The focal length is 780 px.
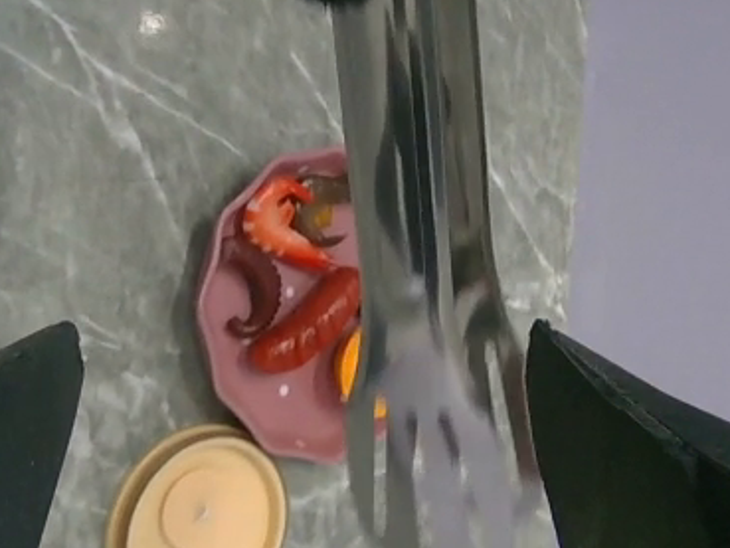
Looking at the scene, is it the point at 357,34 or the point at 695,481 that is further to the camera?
the point at 357,34

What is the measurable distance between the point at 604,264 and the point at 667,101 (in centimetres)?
15.0

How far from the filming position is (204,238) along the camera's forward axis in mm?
450

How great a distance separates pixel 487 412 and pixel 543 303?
1.701 feet

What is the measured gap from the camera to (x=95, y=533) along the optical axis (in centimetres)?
40.7

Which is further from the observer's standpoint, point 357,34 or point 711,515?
point 357,34

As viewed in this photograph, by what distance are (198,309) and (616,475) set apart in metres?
0.341

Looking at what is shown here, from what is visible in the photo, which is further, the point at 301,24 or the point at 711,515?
the point at 301,24

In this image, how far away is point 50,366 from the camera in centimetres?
13.3

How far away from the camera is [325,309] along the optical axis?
0.470m

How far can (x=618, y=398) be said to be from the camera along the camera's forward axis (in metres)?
0.107

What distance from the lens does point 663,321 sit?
0.659 metres

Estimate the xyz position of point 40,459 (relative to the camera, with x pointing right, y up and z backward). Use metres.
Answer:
(-0.054, -0.031, -0.128)

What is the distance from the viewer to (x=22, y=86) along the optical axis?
37.6 centimetres

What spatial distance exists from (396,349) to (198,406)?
297 millimetres

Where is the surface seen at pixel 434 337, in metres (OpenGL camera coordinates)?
(0.015, -0.014, -0.176)

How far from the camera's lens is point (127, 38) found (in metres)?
0.415

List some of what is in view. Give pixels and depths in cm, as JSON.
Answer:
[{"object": "red sausage", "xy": [307, 321], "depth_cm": 46.4}, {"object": "plate", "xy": [242, 295], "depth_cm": 45.8}, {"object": "round tan lid", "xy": [198, 525], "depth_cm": 43.7}]
